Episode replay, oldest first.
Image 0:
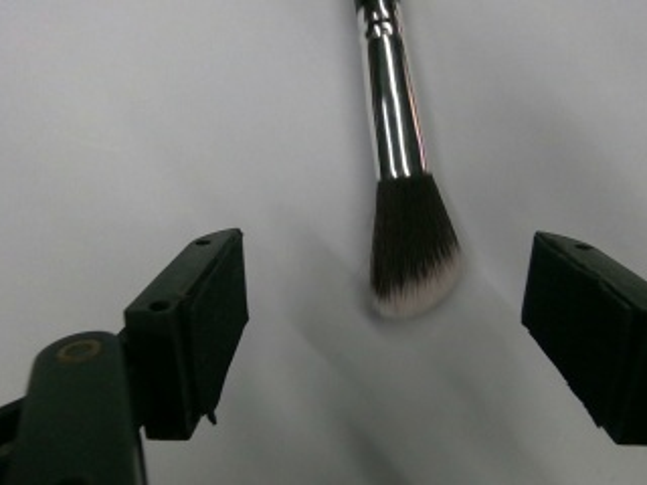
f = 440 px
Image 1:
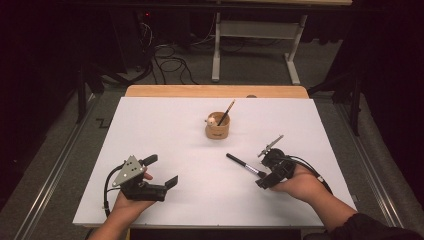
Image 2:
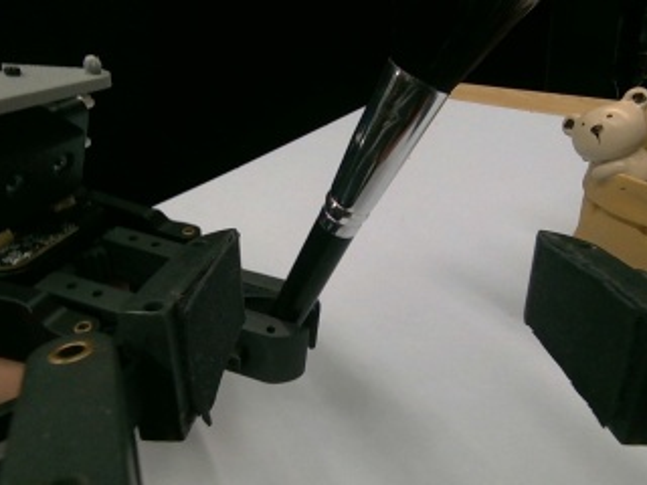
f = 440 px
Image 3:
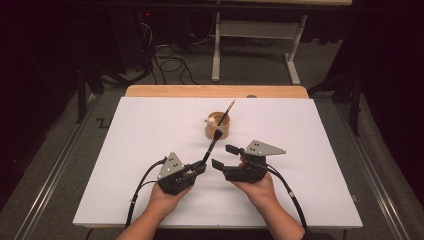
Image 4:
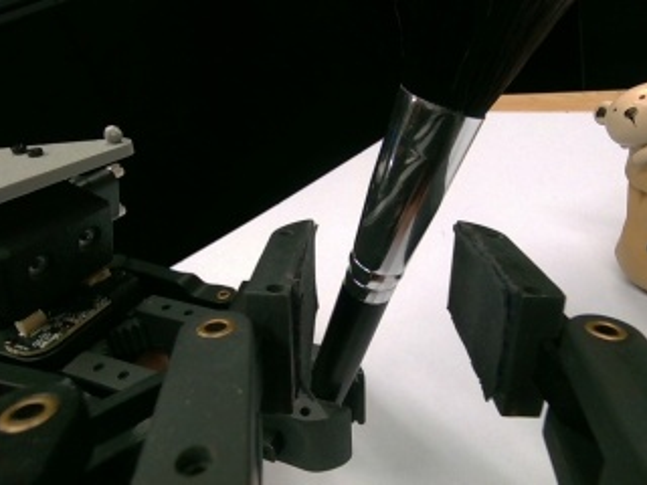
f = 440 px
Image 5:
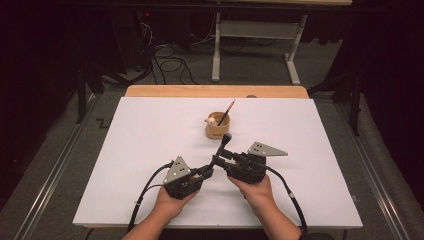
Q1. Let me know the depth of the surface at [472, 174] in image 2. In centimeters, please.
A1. 36.0

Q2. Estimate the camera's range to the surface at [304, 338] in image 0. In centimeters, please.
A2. 12.6

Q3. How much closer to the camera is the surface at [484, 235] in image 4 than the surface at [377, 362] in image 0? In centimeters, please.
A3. 3.1

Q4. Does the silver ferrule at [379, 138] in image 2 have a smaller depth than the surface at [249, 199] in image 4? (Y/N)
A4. Y

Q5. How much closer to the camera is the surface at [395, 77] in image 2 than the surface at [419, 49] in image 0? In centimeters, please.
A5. 2.6

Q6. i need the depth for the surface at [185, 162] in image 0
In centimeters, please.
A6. 12.8

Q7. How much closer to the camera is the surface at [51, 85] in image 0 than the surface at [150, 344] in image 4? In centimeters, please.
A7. 3.8

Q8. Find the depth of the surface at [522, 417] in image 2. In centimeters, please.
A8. 18.2

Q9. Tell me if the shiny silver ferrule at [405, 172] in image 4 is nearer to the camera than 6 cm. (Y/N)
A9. N

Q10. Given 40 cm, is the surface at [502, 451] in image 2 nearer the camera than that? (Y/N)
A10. Y

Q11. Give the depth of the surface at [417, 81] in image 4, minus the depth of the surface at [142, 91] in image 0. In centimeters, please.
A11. -5.6

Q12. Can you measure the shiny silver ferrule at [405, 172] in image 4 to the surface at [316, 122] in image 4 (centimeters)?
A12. 119.1

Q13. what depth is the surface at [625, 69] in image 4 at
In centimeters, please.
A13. 127.1

